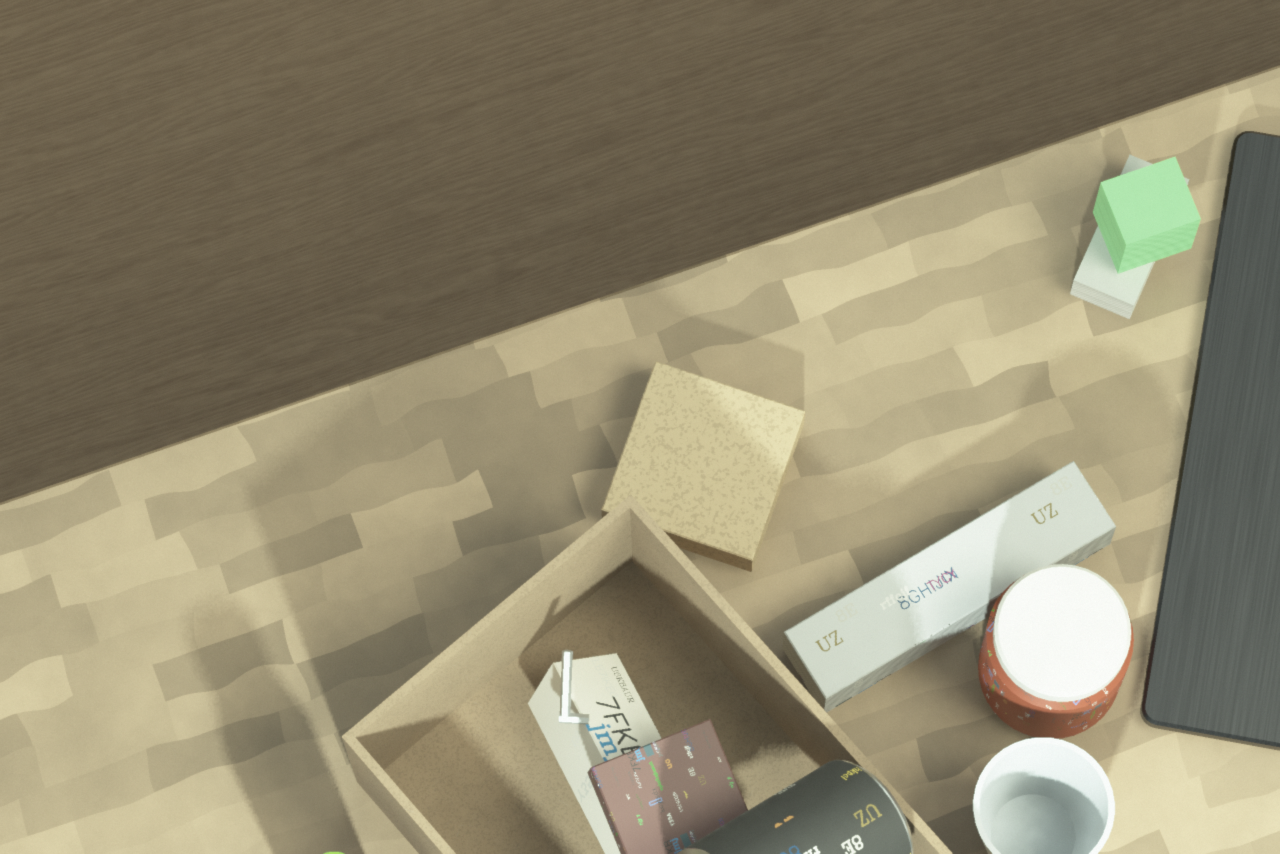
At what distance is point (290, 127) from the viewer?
3.681 m

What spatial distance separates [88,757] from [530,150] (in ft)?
3.813

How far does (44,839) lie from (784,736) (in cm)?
40.8

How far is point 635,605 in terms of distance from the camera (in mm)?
2620

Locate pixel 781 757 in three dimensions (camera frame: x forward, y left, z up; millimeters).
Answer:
(2596, -77, -181)

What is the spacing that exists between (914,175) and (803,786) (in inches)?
50.43

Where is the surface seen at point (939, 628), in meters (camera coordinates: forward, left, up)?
(2.577, -0.163, -0.109)

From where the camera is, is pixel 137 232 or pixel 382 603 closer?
pixel 382 603

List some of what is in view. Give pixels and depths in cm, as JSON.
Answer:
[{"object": "box", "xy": [707, 463], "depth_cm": 261.6}, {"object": "jar", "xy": [1055, 651], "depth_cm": 251.1}]

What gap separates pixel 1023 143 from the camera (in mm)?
3672

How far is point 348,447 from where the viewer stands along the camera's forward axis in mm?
2649

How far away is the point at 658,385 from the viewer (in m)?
2.628

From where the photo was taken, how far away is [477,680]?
8.483 ft

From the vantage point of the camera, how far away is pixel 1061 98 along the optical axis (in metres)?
3.682

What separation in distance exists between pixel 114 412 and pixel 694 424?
108.7cm

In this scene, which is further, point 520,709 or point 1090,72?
point 1090,72

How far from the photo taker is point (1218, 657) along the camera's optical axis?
2.600 m

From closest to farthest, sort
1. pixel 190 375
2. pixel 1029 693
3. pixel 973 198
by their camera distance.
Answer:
pixel 1029 693
pixel 973 198
pixel 190 375
